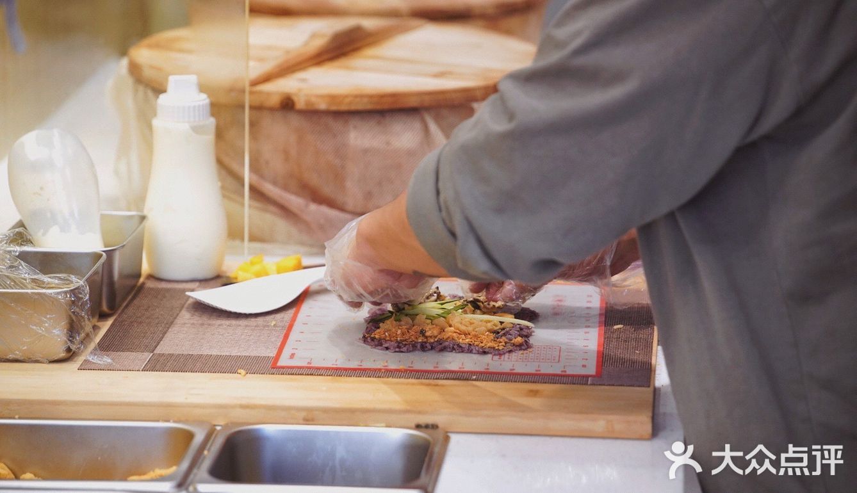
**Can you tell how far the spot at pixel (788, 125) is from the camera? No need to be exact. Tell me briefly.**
The spot at pixel (788, 125) has a depth from the camera of 0.9m.

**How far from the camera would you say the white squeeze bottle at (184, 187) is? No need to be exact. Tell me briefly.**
From where the picture was taken, the white squeeze bottle at (184, 187) is about 1.3m away.

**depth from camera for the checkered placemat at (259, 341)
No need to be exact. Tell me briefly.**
The checkered placemat at (259, 341) has a depth from the camera of 1.2m.

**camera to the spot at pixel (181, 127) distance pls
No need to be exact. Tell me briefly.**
The z-distance from the camera to the spot at pixel (181, 127) is 1.2m.

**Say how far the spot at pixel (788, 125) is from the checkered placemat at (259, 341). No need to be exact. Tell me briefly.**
The estimated distance from the checkered placemat at (259, 341) to the spot at pixel (788, 125) is 0.5m.

